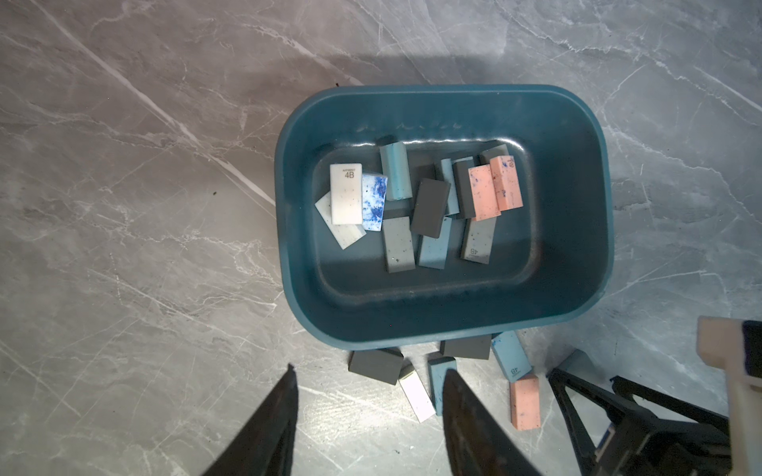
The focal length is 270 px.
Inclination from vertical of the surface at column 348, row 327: 7°
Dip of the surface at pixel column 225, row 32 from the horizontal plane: 0°
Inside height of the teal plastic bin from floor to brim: 6.2 cm
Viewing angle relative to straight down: 9°
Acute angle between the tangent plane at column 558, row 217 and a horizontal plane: 84°
